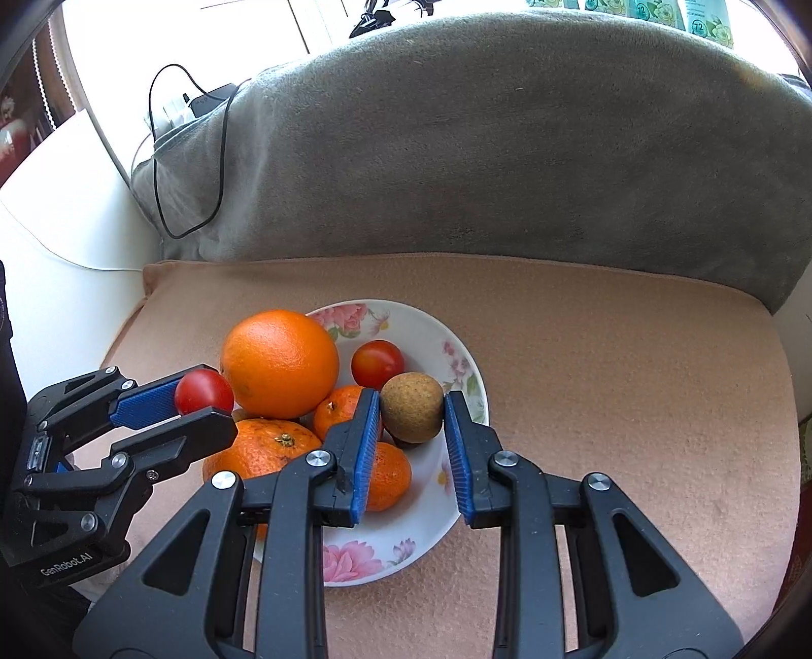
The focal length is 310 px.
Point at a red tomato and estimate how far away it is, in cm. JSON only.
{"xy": [378, 363], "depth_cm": 17.4}
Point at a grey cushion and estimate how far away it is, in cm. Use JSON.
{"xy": [508, 152], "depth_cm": 15.5}
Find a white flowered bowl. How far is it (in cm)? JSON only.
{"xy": [432, 330], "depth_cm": 18.2}
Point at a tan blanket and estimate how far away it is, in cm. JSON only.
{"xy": [635, 386], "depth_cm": 14.6}
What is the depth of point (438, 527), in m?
0.113
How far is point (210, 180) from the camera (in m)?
0.247
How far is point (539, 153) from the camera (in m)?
0.148
